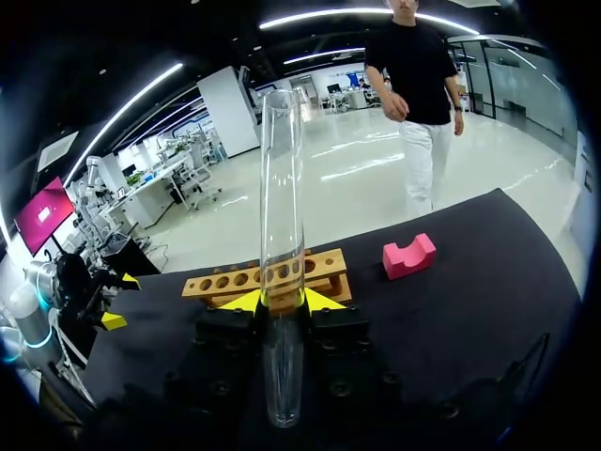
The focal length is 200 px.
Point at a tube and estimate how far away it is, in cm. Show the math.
Pixel: (283, 239)
Opposite edges: (261, 258), (303, 258)
Apparent span = 303 - 261 = 42 px
Real span ≈ 2.0 cm
Depth = focal length · real span / apparent span = 200 · 2.0 / 42 = 9.5 cm
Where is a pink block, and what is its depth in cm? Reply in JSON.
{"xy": [401, 262], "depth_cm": 24.3}
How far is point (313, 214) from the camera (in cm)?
189.5
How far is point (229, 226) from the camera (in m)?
2.179
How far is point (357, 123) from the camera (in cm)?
412.5
